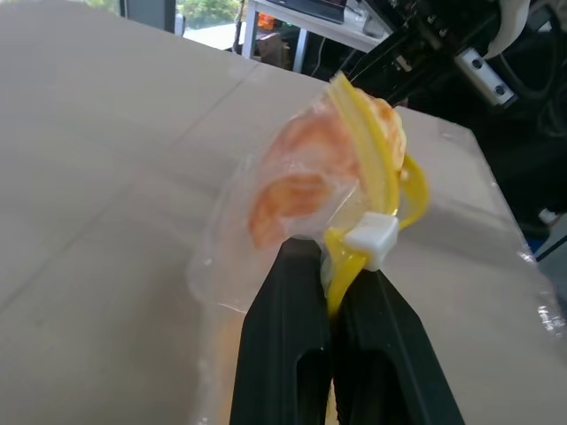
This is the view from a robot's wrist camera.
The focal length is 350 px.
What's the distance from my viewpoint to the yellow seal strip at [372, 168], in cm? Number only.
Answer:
8.5
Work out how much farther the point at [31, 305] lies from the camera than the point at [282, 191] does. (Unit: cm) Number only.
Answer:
7.2
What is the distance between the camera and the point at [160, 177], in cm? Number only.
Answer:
31.2
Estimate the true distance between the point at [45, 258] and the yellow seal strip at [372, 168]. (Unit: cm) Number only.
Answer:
23.0
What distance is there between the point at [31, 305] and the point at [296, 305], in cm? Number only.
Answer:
20.6
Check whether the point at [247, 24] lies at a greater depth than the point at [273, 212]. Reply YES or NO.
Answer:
YES
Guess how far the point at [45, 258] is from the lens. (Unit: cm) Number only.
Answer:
22.7
